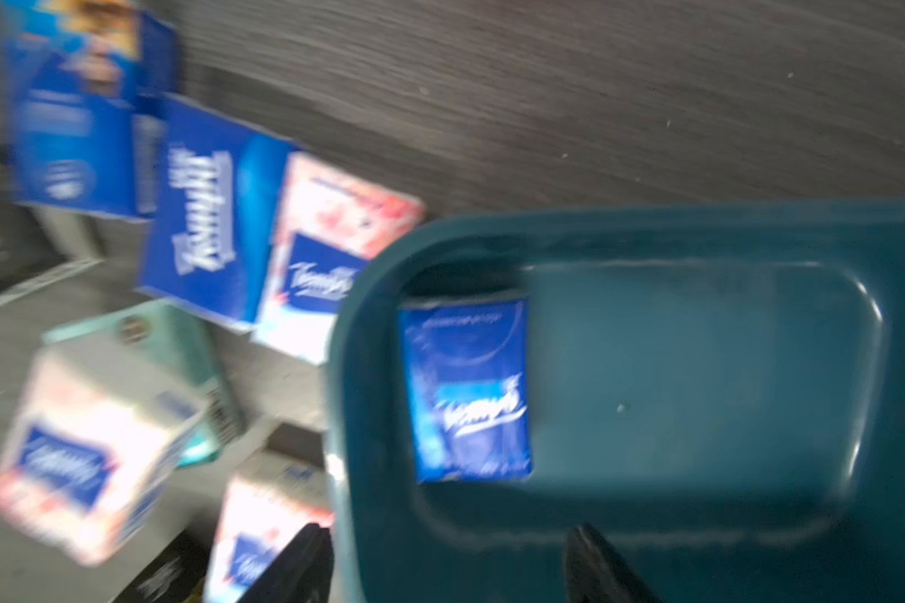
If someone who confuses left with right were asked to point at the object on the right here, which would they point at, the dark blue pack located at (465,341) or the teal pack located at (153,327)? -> The teal pack.
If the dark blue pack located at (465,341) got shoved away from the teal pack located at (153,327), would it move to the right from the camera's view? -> Yes.
